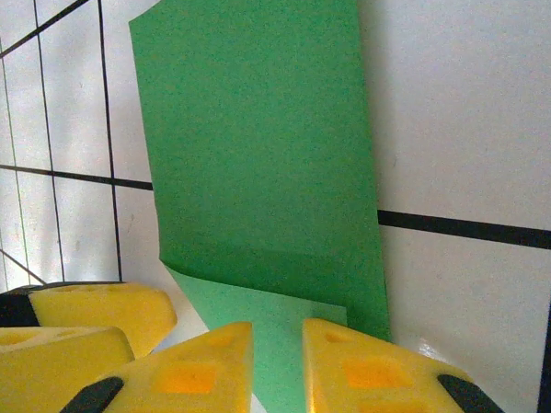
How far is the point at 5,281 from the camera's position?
428mm

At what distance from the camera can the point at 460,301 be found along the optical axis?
0.09 m

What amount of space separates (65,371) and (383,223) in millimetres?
92

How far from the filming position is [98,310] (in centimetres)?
14.7

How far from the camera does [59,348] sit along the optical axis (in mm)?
93

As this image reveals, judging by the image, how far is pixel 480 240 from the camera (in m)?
0.08

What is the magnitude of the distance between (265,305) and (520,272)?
7.5 cm

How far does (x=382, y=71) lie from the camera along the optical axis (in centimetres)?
9.3

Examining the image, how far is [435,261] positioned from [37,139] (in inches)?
11.96

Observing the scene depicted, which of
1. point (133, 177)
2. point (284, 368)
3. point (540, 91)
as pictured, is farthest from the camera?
point (133, 177)

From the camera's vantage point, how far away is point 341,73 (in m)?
0.10

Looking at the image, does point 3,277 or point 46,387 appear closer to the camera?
point 46,387

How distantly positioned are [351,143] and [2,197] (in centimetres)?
42.5

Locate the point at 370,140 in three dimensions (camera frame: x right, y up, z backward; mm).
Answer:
(25, 17, -96)

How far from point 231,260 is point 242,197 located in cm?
2.5

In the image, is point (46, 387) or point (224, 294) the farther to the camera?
point (224, 294)

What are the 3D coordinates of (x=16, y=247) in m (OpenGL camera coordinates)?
(-0.270, -0.043, -0.369)

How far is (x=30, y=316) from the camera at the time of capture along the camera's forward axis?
0.15 m

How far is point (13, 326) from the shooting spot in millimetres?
149

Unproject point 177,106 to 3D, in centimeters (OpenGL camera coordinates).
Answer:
(-4.1, 4.1, -14.9)

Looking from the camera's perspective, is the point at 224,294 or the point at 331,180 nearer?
the point at 331,180

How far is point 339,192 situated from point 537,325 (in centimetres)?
5.4

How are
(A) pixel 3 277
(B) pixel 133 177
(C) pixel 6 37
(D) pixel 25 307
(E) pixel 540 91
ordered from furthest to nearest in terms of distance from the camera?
1. (A) pixel 3 277
2. (C) pixel 6 37
3. (B) pixel 133 177
4. (D) pixel 25 307
5. (E) pixel 540 91
